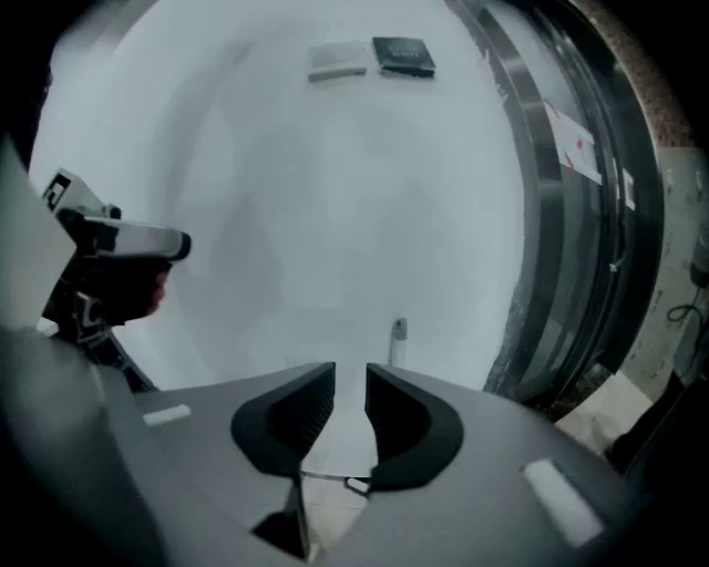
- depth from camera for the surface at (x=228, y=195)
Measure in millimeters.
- 215 mm
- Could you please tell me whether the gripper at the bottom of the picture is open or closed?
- It is slightly open.
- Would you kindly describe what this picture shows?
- A wide-angle view over a gripper with black fingers shows a white surface holding a dark flat item, a whitish flat item and a small slender object, with another robotic-looking device at the left and a dark-framed structure at the right.
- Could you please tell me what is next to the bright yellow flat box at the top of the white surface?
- There is no bright yellow box there; the two flat, box-like items at the top are a dark one and a whitish one, side by side.
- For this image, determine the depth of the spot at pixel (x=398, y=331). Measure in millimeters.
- 250 mm
